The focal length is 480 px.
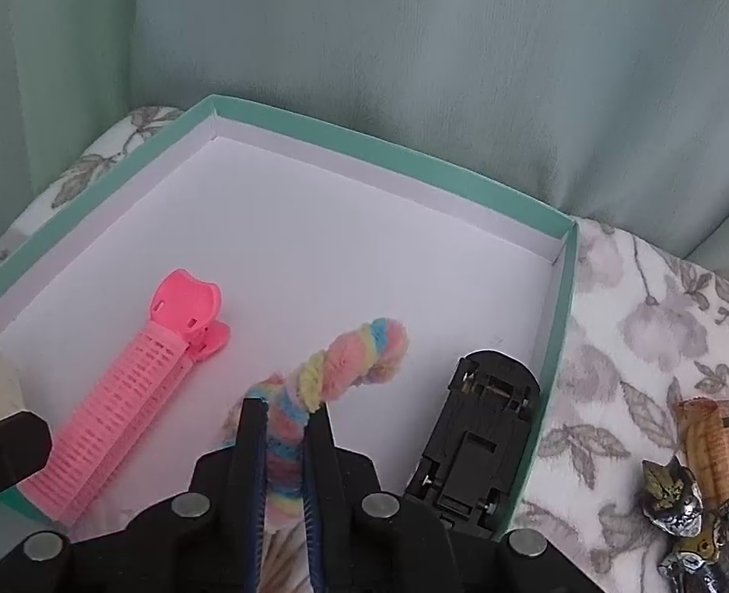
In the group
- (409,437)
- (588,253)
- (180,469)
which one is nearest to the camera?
(180,469)

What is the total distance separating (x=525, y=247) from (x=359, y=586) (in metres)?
0.218

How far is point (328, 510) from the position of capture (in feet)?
0.259

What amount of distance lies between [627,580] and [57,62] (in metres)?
0.383

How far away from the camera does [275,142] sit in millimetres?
275

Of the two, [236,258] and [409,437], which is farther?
[236,258]

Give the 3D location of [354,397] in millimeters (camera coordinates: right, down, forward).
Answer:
(-3, 40, 189)

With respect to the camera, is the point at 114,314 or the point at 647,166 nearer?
the point at 114,314

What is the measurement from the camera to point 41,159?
0.228 m

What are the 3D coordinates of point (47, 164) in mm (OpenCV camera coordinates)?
(-189, -81, 236)

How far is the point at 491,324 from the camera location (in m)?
0.219

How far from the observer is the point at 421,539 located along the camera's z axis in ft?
0.230

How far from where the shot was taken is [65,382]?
17.2 cm

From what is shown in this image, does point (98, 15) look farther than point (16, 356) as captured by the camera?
Yes

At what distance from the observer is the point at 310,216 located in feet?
0.816

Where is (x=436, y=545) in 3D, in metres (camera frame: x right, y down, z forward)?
(0.013, 0.039, 0.069)

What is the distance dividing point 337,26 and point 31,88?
169 mm

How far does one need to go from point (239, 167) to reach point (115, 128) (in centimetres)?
10.6

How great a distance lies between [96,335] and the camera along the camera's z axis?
18.9cm

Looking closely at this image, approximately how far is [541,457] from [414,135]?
0.183 m

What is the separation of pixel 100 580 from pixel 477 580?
2.34 inches

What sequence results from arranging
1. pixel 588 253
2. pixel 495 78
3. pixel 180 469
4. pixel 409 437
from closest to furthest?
pixel 180 469 → pixel 409 437 → pixel 495 78 → pixel 588 253

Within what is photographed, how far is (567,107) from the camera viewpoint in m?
0.224
